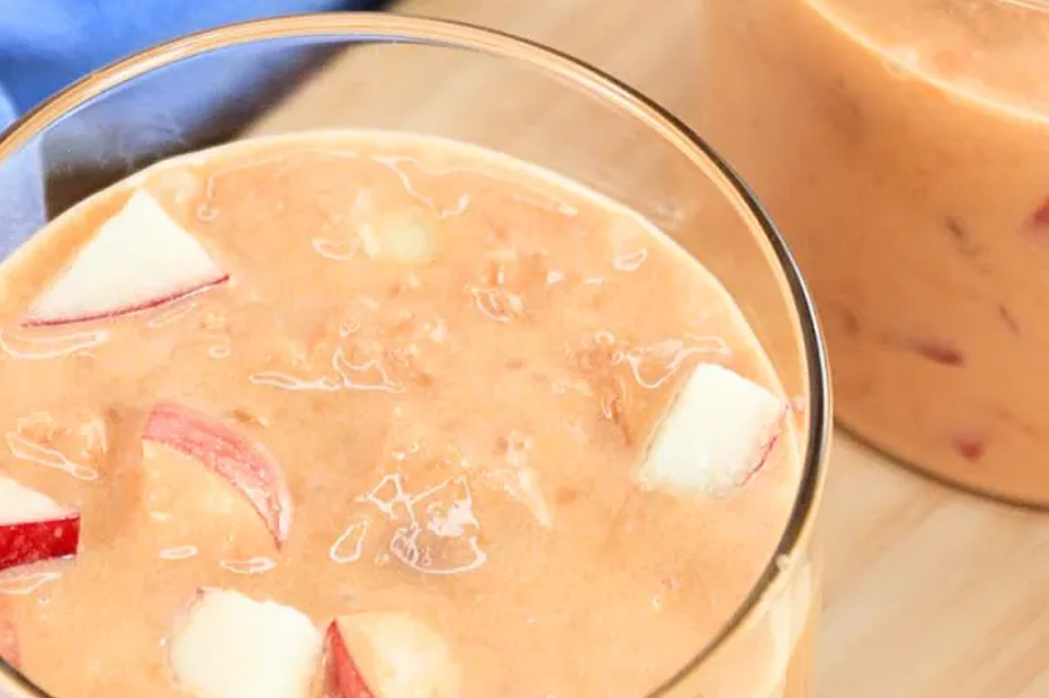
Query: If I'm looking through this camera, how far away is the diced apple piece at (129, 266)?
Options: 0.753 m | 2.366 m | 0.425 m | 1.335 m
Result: 0.425 m
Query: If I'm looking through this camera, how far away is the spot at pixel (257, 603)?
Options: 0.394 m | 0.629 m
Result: 0.394 m
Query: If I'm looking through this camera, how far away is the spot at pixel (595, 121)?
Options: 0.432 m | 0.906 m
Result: 0.432 m
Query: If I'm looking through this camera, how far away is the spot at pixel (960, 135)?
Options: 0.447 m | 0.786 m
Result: 0.447 m
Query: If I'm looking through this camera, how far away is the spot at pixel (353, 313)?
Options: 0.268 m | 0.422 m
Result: 0.422 m
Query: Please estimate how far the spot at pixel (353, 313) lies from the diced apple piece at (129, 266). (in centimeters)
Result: 2.1 cm
